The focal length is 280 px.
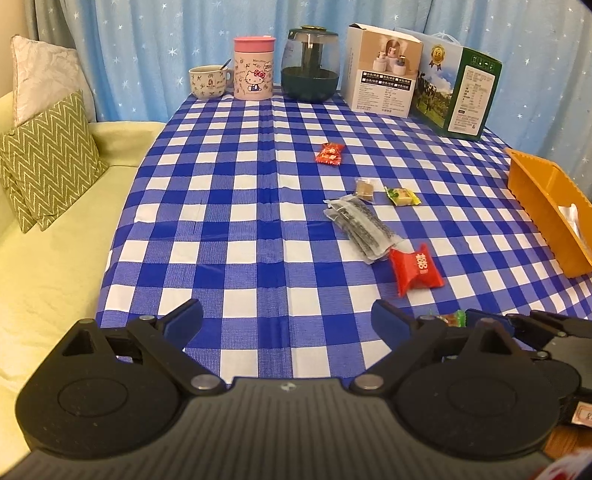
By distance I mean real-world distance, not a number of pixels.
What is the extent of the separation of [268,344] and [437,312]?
154 mm

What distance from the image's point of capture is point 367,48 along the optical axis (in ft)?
1.405

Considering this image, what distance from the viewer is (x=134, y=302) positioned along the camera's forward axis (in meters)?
0.209

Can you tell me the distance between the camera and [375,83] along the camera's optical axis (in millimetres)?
481

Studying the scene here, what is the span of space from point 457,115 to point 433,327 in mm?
542

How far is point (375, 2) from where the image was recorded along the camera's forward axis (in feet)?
1.716

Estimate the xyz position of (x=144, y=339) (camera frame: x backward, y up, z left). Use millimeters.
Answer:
(-74, -32, 47)

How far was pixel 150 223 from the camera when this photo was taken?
0.270 meters

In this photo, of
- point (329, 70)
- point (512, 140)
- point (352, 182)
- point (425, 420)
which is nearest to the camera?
point (425, 420)

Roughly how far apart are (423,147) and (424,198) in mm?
155

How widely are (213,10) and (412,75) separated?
0.626 metres

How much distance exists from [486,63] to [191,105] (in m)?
0.610

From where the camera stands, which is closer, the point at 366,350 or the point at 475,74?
the point at 366,350

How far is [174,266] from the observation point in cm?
23.9

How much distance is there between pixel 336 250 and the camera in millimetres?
269

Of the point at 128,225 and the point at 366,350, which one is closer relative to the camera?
the point at 366,350

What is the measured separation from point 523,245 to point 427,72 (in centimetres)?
40.6

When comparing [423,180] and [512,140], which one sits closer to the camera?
[423,180]

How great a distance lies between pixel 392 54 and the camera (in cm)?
43.3

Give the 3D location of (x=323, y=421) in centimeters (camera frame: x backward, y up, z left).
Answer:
(-4.9, -3.7, -0.6)

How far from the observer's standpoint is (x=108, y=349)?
6.6 centimetres

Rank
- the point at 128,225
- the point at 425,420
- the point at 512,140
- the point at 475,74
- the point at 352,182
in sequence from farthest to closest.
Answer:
the point at 512,140
the point at 475,74
the point at 352,182
the point at 128,225
the point at 425,420

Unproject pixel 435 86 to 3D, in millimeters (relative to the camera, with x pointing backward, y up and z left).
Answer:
(-457, 313, -290)
